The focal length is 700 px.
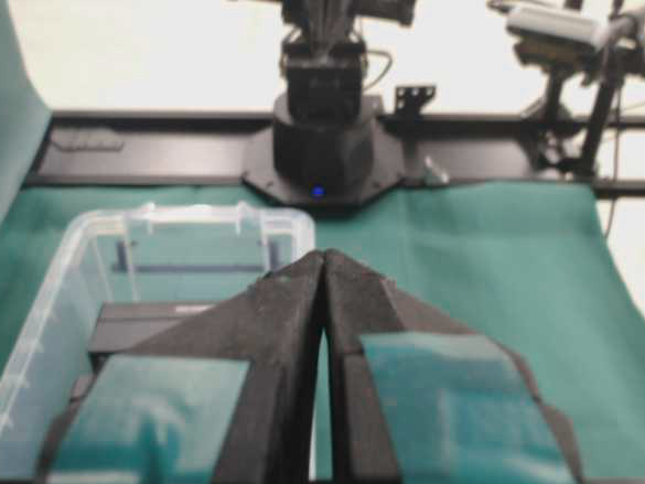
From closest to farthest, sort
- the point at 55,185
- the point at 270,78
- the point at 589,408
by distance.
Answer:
the point at 589,408
the point at 55,185
the point at 270,78

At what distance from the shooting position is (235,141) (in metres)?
0.903

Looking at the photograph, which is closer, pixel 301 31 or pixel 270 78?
pixel 301 31

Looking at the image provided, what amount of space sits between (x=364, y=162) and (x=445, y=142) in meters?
0.150

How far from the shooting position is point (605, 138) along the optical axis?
3.043 feet

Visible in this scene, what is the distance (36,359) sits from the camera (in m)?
0.443

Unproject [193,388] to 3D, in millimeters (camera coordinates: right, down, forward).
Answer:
(-17, 19, 92)

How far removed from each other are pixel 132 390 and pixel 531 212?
766mm

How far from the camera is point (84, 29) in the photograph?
2.353m

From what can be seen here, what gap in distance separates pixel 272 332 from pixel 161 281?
517mm

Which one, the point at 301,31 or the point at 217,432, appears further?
the point at 301,31

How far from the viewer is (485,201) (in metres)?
0.810

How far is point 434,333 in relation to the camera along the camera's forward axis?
109 millimetres

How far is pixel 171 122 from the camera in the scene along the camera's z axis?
3.028 ft

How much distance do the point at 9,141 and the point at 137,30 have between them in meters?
1.674

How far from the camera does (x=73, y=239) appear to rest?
516 millimetres

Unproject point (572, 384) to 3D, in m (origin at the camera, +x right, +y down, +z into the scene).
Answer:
(0.223, 0.127, 0.626)

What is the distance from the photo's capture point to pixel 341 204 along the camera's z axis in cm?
78.1

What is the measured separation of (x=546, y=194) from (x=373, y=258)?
231 mm

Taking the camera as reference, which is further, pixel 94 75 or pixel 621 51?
pixel 94 75

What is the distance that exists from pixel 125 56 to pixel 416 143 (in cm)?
155.9

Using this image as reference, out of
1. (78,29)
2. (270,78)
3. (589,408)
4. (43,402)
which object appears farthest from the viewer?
(78,29)

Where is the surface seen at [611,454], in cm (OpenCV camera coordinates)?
(23.4, 17.3, 57.0)
